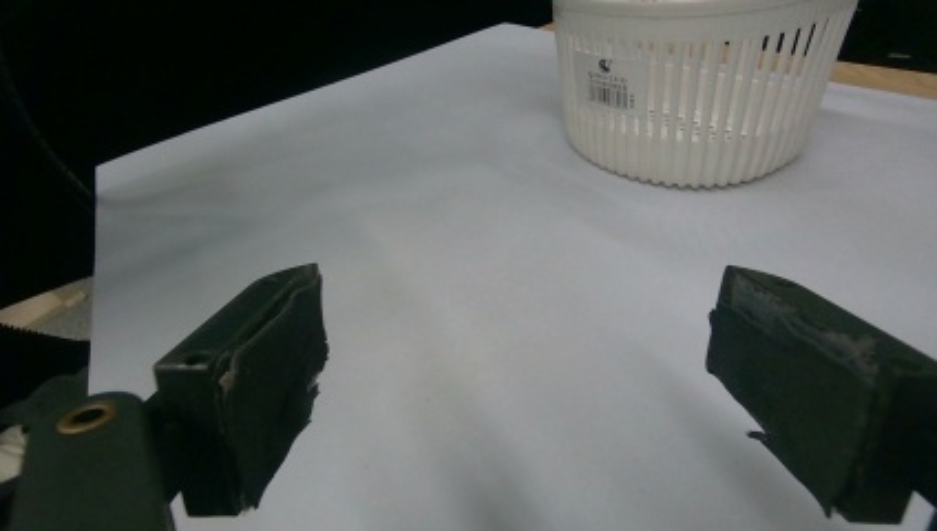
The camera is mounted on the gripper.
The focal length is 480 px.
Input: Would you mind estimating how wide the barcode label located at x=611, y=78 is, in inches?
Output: 1.0 in.
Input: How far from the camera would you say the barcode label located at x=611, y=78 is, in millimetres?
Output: 259 mm.
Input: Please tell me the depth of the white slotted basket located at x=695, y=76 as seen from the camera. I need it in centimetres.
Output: 23.3 cm.
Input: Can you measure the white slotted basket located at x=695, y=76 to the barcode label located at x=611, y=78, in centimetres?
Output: 4.3 cm.
